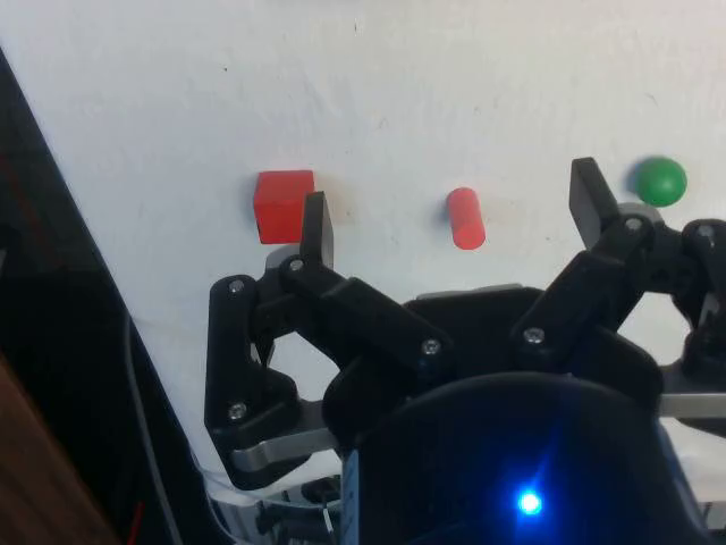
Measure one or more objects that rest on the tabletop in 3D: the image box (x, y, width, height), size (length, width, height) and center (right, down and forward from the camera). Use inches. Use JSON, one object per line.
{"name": "green ball", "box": [635, 157, 52, 51], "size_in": [1.5, 1.1, 1.5], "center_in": [10.5, -3.3, 24.6]}
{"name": "red cylinder", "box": [447, 187, 39, 63], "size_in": [1.1, 1.0, 2.5], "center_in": [3.7, -2.0, 25.1]}

